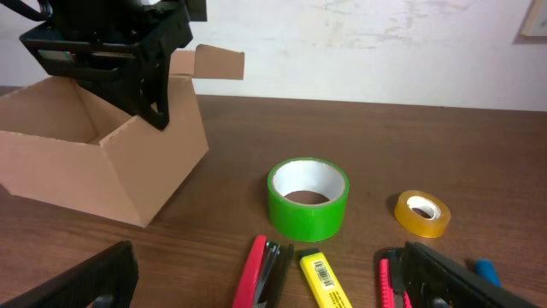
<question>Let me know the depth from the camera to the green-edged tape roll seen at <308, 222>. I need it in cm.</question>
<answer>28.0 cm</answer>
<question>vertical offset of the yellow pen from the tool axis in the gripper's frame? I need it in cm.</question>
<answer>Down: 13.3 cm</answer>
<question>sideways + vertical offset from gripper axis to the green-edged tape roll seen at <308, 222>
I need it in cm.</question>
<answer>Right: 3.7 cm / down: 10.9 cm</answer>
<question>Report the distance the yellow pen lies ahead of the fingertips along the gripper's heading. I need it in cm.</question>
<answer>9.0 cm</answer>
